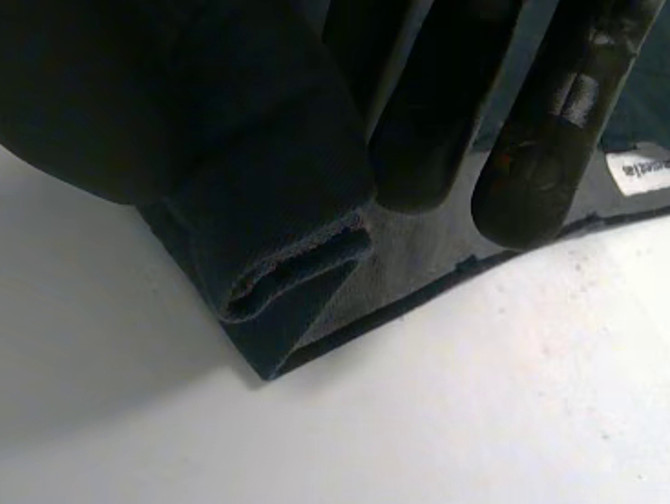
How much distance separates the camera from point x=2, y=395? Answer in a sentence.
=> The camera's distance to point x=2, y=395 comes out to 4.8 inches.
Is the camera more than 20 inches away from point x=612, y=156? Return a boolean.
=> false
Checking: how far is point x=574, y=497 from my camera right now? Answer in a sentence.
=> Point x=574, y=497 sits 7.5 inches from the camera.
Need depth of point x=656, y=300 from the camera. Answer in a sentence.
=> Point x=656, y=300 sits 9.8 inches from the camera.
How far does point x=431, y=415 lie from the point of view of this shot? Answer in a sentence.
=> The depth of point x=431, y=415 is 6.8 inches.
